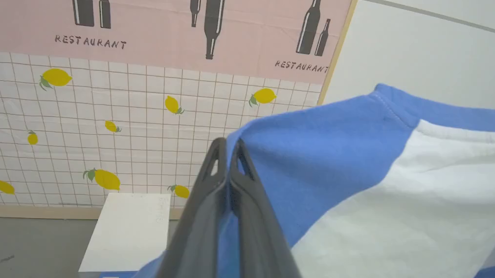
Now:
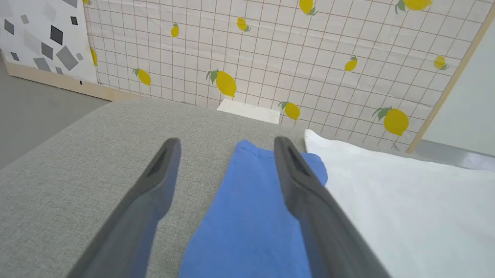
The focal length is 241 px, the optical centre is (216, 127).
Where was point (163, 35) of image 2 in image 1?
[19, 144]
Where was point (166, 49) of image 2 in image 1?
[25, 156]
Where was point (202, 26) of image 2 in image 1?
[66, 131]
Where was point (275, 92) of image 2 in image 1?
[161, 179]
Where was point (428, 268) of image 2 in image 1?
out of view
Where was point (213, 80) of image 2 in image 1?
[91, 178]
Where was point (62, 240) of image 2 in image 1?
out of view
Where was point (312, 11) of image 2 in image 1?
[179, 111]
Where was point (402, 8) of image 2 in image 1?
[254, 102]
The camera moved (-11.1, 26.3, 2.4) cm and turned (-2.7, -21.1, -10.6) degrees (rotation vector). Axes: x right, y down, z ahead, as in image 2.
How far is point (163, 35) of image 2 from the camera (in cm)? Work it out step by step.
Match in image 1: (19, 144)
Lens distortion: small
Corrected for the turn = (19, 144) rotated by (2.7, 21.1, 10.6) degrees = (138, 108)
Parallax in y = 108 - 35 = 73 px
Pixels from centre = 108 - 127 = -19 px
Depth = (focal length * move down - pixels from centre * move ahead) / parallax = (241 * 26.3 - (-19) * 2.4) / 73 = (6338.3 - (-45.6)) / 73 = 6383.9 / 73 = 87.5 cm
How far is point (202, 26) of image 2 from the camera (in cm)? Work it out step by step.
Match in image 1: (66, 131)
Lens distortion: small
Corrected for the turn = (66, 131) rotated by (2.7, 21.1, 10.6) degrees = (172, 103)
Parallax in y = 103 - 26 = 77 px
Pixels from centre = 103 - 127 = -24 px
Depth = (focal length * move down - pixels from centre * move ahead) / parallax = (241 * 26.3 - (-24) * 2.4) / 77 = (6338.3 - (-57.6)) / 77 = 6395.9 / 77 = 83.1 cm
